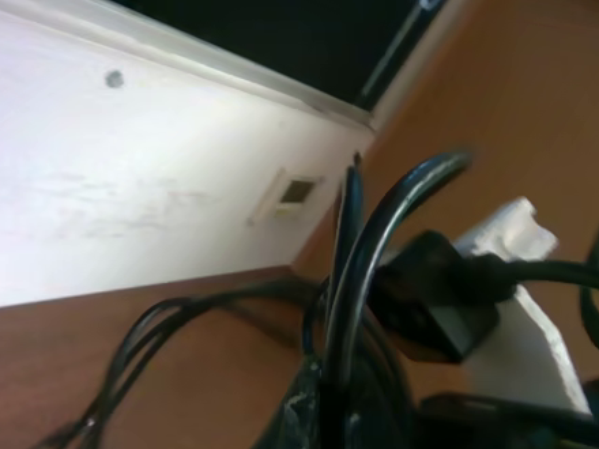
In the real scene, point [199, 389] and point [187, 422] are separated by 5.7 cm, point to point.
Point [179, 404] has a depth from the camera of 60.2 cm.
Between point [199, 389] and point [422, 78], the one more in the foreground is point [199, 389].
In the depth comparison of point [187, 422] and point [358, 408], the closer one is point [358, 408].
